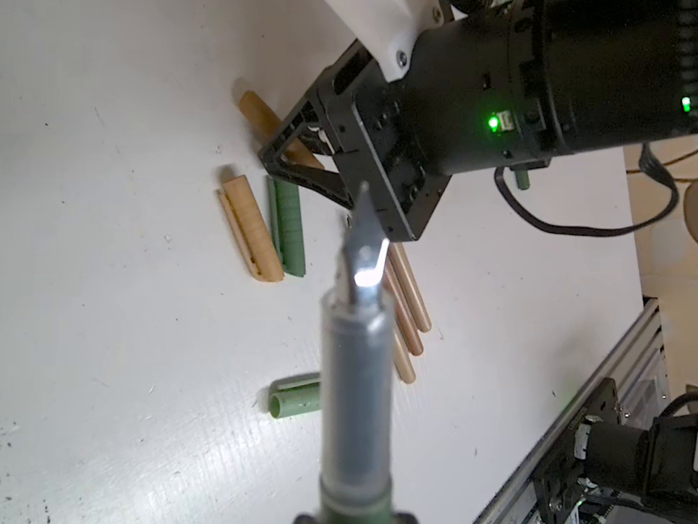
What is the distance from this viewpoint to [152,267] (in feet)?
0.775

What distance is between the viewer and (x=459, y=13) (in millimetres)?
213

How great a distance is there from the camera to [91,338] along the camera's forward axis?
218 mm

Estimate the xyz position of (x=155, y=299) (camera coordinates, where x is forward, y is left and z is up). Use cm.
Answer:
(23.6, 9.4, -1.7)

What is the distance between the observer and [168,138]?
9.58 inches

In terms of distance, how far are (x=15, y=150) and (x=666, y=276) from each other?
0.801m

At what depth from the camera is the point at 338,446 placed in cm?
7.0

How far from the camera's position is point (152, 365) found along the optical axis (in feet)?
0.771

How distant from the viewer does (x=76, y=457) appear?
0.213 m

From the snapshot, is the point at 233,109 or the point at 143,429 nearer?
the point at 143,429

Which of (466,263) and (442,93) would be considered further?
(466,263)

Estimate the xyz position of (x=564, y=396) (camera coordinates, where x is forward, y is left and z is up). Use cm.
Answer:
(52.0, -23.4, -13.7)

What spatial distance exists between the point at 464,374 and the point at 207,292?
0.774 feet

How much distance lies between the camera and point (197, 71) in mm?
254

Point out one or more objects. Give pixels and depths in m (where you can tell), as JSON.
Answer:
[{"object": "dark green pen", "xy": [356, 389]}, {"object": "dark green cap", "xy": [287, 225], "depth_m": 0.277}]

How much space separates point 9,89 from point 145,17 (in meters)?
0.071

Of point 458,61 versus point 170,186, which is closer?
point 458,61

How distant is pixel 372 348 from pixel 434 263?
32.1 centimetres
